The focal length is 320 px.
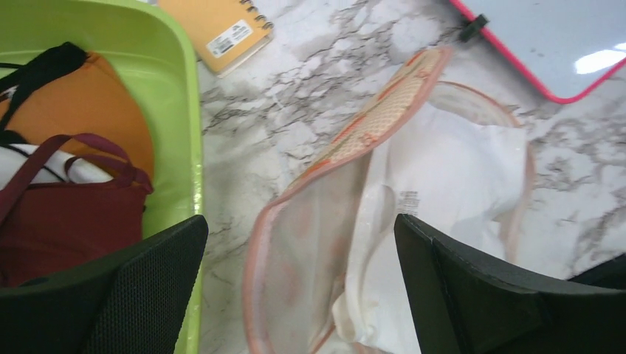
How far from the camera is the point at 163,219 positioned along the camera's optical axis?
318mm

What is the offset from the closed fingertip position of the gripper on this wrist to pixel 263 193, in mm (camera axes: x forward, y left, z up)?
(188, 48, 5)

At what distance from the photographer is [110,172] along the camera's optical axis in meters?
0.28

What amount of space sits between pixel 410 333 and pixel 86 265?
0.943ft

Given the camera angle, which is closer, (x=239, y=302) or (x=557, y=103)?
(x=239, y=302)

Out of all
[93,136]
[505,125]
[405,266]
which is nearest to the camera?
[405,266]

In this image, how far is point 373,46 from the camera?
37.3cm

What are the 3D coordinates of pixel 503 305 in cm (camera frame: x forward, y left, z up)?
(6.8, -4.0, -2.7)

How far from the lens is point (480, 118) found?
14.07 inches

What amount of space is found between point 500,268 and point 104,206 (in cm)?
28.9

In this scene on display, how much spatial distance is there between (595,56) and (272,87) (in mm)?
350

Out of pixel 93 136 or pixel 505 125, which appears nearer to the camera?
pixel 93 136

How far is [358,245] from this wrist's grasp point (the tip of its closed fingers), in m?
0.17

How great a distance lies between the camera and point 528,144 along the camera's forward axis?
1.244ft

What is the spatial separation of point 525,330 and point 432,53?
19.1 cm

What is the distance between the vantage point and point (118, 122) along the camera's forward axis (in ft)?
0.97

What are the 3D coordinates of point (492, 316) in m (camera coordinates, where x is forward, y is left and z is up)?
(0.072, -0.040, -0.031)

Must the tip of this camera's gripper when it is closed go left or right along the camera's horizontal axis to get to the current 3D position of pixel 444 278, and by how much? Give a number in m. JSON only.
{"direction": "right", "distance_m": 0.047}

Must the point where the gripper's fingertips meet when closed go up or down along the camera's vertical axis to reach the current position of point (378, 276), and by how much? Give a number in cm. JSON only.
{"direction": "down", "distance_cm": 7.0}

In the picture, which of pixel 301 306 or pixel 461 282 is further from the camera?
pixel 301 306

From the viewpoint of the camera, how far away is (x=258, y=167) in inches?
13.39

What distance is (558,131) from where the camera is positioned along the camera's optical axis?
1.266 feet

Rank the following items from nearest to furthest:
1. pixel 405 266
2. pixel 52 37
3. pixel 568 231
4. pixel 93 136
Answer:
pixel 405 266 → pixel 93 136 → pixel 52 37 → pixel 568 231

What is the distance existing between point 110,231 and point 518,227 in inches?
16.29

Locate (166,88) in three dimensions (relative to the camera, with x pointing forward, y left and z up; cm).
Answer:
(33.6, 15.8, 9.8)

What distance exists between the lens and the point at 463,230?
29.0 cm

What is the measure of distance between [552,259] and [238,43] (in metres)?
0.43
